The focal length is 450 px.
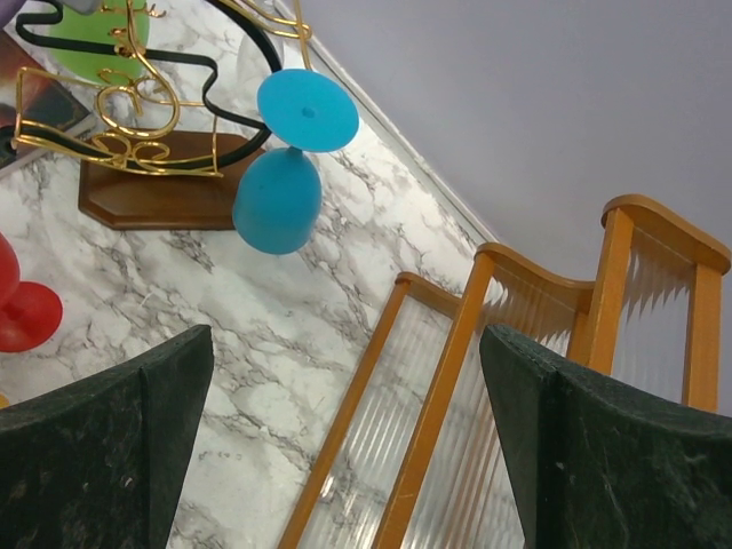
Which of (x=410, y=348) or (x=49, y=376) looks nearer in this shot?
(x=49, y=376)

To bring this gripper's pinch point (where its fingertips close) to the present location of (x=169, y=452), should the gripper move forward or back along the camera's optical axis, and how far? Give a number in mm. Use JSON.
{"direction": "back", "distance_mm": 36}

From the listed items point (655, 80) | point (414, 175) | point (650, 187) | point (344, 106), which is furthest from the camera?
point (414, 175)

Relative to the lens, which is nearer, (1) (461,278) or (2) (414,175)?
(1) (461,278)

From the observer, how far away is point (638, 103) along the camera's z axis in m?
0.45

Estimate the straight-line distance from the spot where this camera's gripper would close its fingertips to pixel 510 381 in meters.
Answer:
0.05

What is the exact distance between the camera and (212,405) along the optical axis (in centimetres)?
47.8

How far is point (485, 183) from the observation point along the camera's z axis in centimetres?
64.9

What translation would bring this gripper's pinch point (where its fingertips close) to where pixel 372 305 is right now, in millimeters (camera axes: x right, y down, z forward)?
(12, 19, 429)

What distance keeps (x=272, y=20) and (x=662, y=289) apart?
0.38 m

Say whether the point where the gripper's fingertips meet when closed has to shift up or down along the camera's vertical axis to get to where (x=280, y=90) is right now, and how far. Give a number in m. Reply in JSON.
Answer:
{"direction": "up", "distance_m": 0.152}

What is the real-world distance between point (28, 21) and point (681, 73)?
54.8 cm

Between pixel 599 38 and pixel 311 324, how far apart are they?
1.419 feet

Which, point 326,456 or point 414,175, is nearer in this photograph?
point 326,456

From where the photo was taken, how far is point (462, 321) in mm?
423

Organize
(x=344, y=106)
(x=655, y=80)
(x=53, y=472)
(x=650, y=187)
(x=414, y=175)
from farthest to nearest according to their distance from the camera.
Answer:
(x=414, y=175), (x=650, y=187), (x=655, y=80), (x=344, y=106), (x=53, y=472)

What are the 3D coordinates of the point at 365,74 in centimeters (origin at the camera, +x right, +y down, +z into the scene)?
(-0.4, -31.1, 69.3)

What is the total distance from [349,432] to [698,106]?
1.583 ft

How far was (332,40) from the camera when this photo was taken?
0.70 metres

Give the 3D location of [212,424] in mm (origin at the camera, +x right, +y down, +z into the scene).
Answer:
(-164, 156, 471)

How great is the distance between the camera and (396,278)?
580 mm

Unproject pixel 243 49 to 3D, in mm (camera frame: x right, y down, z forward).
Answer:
(-186, -337, 664)

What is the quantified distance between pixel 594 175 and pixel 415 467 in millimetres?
393

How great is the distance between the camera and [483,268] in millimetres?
455

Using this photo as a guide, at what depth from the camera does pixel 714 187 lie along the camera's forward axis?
0.45 meters

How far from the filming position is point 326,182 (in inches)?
24.61

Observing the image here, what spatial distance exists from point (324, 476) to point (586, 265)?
43.1 cm
